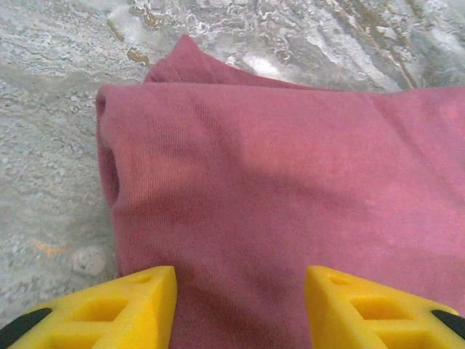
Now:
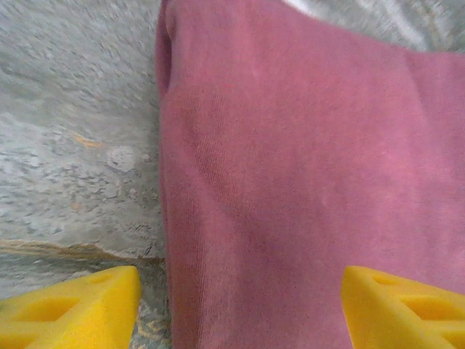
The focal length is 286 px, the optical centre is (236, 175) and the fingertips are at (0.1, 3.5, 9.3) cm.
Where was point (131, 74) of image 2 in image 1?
[96, 166]
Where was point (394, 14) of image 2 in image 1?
[365, 65]
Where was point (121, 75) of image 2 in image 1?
[85, 169]
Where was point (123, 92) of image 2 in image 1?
[88, 187]
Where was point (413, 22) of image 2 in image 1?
[385, 69]
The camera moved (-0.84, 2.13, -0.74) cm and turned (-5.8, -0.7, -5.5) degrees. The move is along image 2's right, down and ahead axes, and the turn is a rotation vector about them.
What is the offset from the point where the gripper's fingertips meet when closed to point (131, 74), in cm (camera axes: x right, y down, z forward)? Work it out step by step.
Same point in image 1: (96, 166)
Lens distortion: small
Without the rotation = (96, 166) rotated by (5.8, 0.7, 5.5) degrees = (102, 124)
Shift in y = 124 - 74 = 50 px
Pixels from centre = 124 - 175 = -51 px
Depth = (focal length * move down - pixels from centre * move ahead) / shift = (286 * 2.13 - (-51) * (-0.74)) / 50 = (609.18 - 37.74) / 50 = 571.44 / 50 = 11.4 cm
Right of the camera = (x - centre x) * depth / focal length = (131 - 236) * 11.4 / 286 = -4.2 cm
Down from the camera = (y - centre y) * depth / focal length = (74 - 175) * 11.4 / 286 = -4.0 cm
Offset = (right, down, depth) - fingertips = (-4.2, -4.0, 11.4) - (0.1, 3.5, 9.3) = (-4.3, -7.5, 2.1) cm
Between the fingers? no
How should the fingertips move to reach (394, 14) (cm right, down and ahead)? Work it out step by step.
Same point in image 1: (365, 65)
Lens distortion: small
Without the rotation = (365, 65) rotated by (5.8, 0.7, 5.5) degrees = (387, 44)
Shift in y = 44 - 14 = 30 px
Pixels from centre = 44 - 175 = -131 px
Depth = (focal length * move down - pixels from centre * move ahead) / shift = (286 * 2.13 - (-131) * (-0.74)) / 30 = (609.18 - 96.94) / 30 = 512.24 / 30 = 17.1 cm
Right of the camera ~ 9.6 cm
Down from the camera ~ -9.7 cm
Offset = (right, down, depth) - fingertips = (9.6, -9.7, 17.1) - (0.1, 3.5, 9.3) = (9.5, -13.2, 7.8) cm
Between the fingers? no
